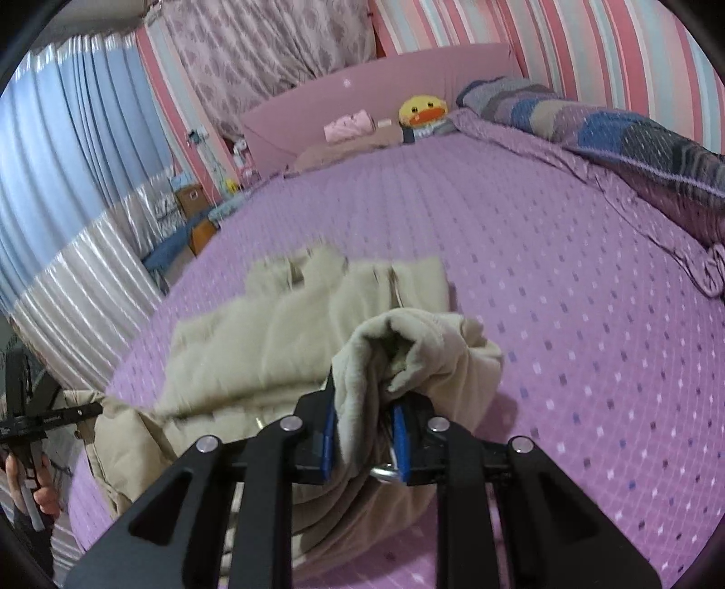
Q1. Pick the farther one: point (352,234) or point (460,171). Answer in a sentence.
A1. Out of point (352,234) and point (460,171), the one further from the camera is point (460,171).

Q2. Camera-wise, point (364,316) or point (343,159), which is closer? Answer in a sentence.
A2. Between point (364,316) and point (343,159), the one more in the foreground is point (364,316).

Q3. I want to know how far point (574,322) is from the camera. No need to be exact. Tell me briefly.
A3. Point (574,322) is at a depth of 276 mm.

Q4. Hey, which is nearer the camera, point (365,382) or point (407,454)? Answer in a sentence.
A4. Of point (365,382) and point (407,454), the lower depth value goes to point (407,454).

